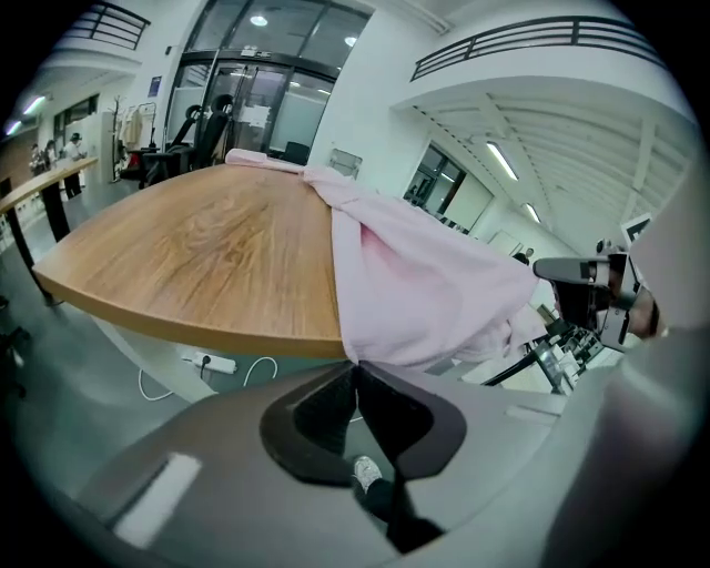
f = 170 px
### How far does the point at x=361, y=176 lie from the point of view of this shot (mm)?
around 3396 millimetres

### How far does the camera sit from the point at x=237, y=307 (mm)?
around 86 millimetres

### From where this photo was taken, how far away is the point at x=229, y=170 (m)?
around 0.290 metres

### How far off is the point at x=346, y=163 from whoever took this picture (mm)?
around 3097 millimetres

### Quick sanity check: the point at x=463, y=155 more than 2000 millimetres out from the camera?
yes

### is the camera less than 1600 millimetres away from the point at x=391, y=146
no

